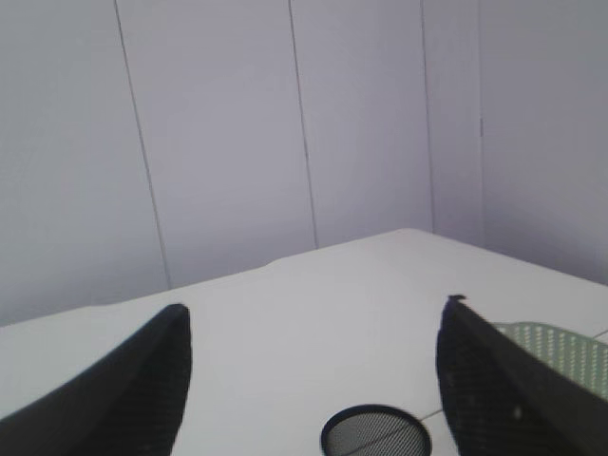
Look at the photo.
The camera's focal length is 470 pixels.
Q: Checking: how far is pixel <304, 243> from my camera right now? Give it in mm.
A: It's 1004 millimetres away.
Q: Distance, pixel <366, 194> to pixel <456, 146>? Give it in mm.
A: Straight line: 223 millimetres.
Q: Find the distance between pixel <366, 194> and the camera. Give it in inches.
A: About 40.7 inches.
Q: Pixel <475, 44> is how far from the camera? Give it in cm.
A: 94.5 centimetres from the camera.
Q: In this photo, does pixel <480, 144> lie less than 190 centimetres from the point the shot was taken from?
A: Yes
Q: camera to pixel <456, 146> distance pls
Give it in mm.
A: I'd estimate 1030 millimetres.
